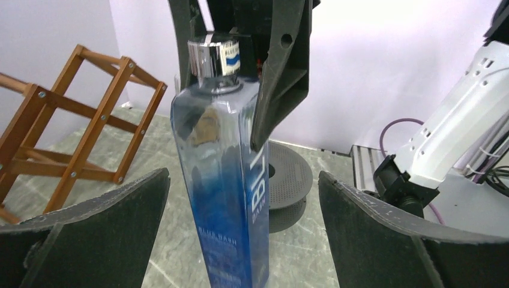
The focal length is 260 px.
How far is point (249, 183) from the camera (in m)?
0.209
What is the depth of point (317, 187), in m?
0.573
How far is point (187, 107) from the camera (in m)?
0.179
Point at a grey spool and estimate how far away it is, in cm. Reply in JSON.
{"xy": [290, 174], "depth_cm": 49.6}
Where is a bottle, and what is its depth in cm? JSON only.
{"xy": [225, 169], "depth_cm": 19.7}
